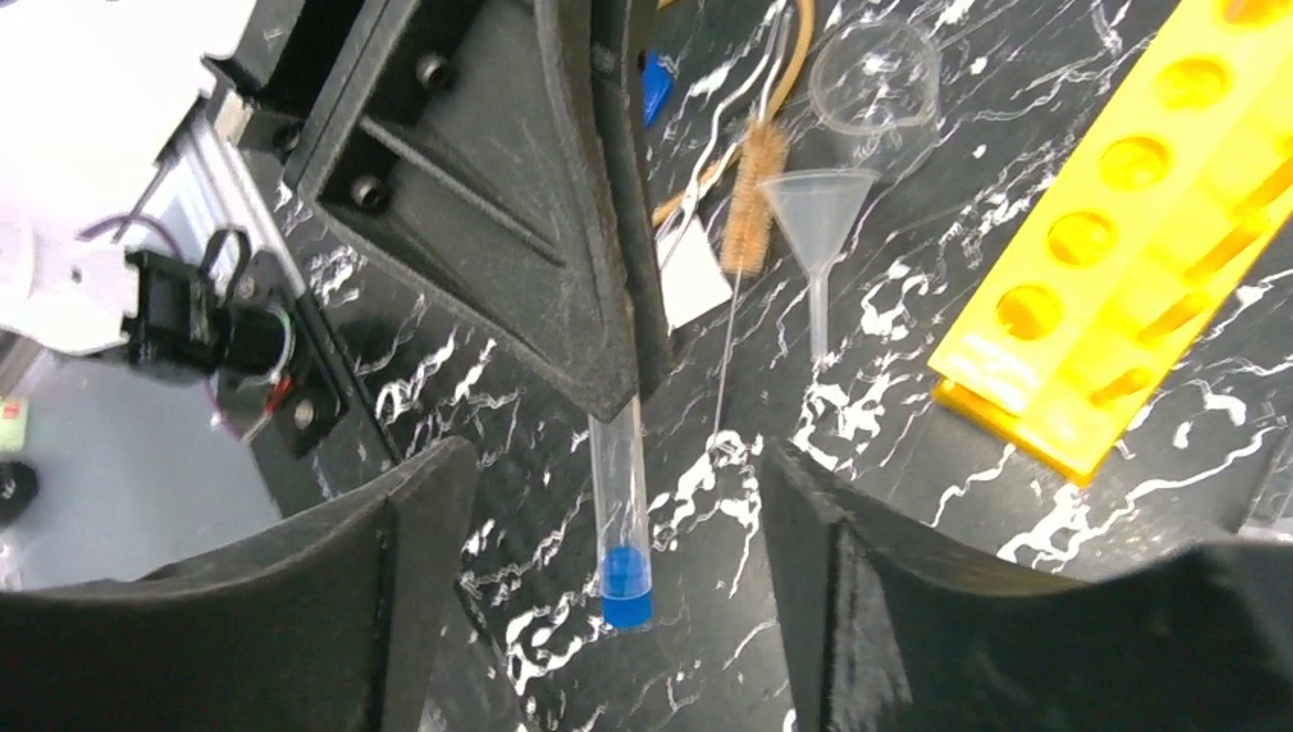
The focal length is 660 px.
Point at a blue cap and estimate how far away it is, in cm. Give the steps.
Location: (627, 607)
Edge pixels: (624, 546), (628, 627)
Span in the image = sqrt((628 - 624)^2 + (627 - 546)^2) = 81 px
Physical span: about 2.1 cm
Depth = focal length * physical span / span in the image = 660 * 2.1 / 81 = 17.1 cm
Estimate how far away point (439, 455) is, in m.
0.13
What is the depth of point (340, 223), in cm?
13.7
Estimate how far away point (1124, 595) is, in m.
0.04
